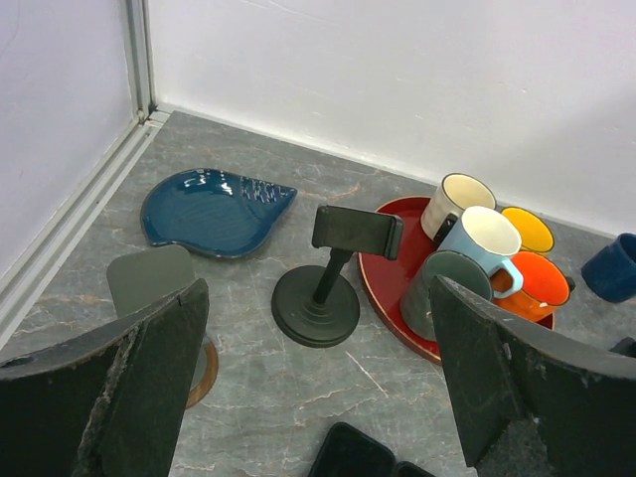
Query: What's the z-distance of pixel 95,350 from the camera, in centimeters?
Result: 8.2cm
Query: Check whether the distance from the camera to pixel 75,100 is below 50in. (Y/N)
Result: Y
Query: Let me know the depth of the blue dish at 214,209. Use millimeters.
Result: 539mm
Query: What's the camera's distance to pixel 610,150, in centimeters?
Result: 67.0cm
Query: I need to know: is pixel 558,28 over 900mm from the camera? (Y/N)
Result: N
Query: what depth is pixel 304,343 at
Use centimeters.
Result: 45.6cm
